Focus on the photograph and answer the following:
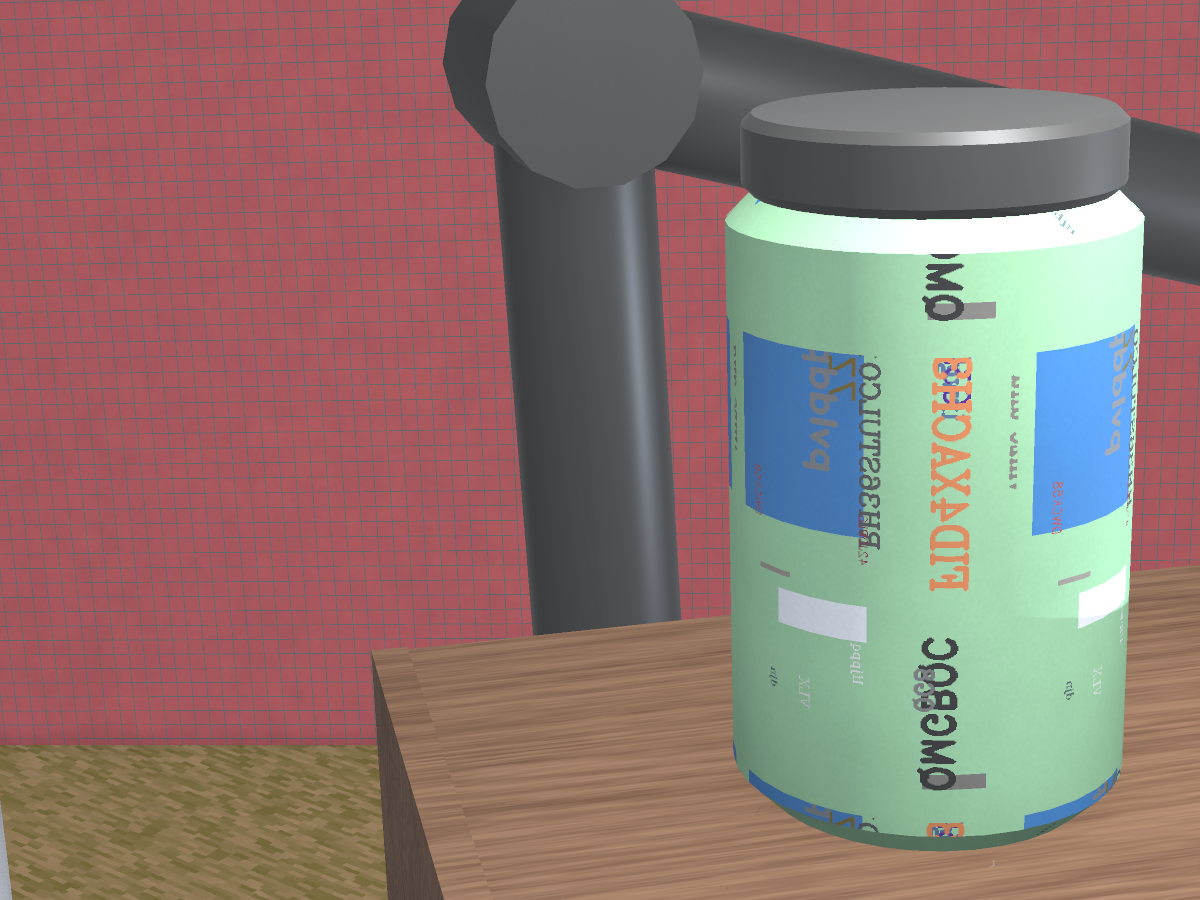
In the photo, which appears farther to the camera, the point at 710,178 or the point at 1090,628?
the point at 710,178

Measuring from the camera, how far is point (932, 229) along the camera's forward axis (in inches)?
14.03

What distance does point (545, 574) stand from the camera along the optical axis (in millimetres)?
656

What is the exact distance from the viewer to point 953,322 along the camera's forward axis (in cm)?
35.7

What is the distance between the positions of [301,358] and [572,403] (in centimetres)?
324.7

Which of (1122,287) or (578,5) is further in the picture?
(578,5)

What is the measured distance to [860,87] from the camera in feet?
2.068

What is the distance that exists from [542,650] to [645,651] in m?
0.025

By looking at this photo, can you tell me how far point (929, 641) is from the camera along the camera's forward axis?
0.374 metres

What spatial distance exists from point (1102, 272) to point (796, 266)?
0.053 metres

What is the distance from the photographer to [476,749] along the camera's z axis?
0.443m

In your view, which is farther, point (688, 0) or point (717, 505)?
point (717, 505)

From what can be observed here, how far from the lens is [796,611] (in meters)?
0.385

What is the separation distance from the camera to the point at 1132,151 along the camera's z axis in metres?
0.658

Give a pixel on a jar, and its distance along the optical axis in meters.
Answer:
(932,459), 0.364 meters

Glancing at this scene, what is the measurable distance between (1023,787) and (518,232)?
0.957ft

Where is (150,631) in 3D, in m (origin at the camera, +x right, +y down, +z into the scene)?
(-0.866, 0.349, 4.005)

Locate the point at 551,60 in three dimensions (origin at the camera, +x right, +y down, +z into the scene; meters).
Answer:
(-0.014, -0.111, 0.590)
